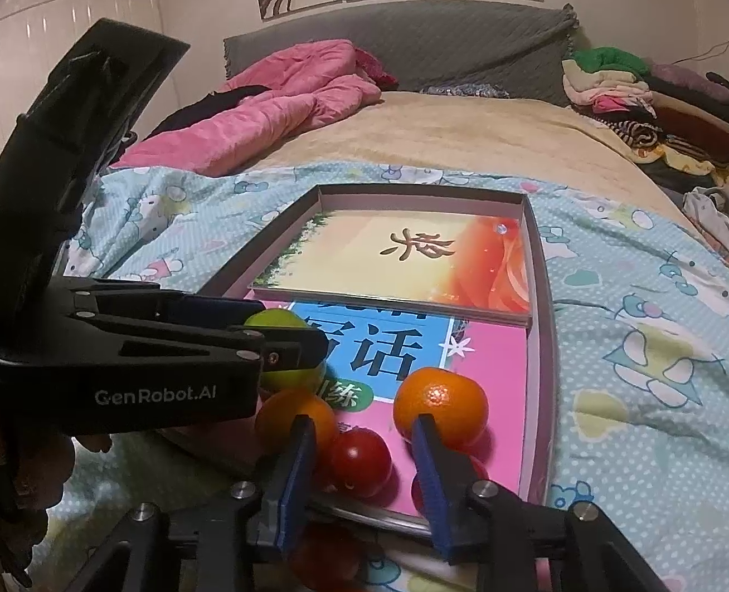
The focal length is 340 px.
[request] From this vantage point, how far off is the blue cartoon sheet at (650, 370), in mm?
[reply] 148 mm
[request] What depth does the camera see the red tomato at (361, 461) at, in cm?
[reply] 11.9 cm
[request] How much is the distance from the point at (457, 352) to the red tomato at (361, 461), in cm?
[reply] 9.6 cm
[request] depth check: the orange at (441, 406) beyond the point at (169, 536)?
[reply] Yes
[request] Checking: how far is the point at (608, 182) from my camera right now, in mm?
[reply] 435 mm
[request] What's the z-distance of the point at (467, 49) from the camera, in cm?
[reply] 144.1 cm
